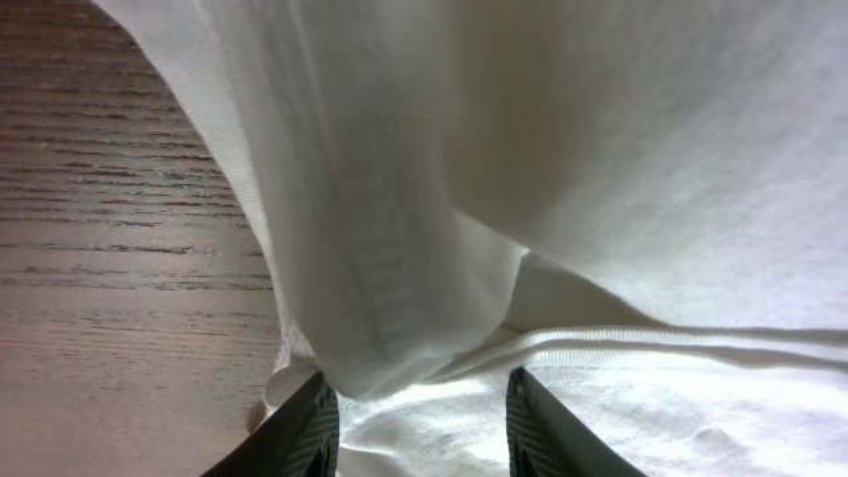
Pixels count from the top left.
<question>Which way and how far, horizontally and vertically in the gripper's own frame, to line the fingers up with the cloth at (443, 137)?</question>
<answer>4 millimeters right, then 55 millimeters up</answer>
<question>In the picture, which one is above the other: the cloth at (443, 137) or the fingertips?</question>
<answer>the cloth at (443, 137)</answer>
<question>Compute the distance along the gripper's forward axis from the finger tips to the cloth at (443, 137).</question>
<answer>7 millimeters</answer>
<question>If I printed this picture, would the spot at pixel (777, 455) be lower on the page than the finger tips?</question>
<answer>yes</answer>
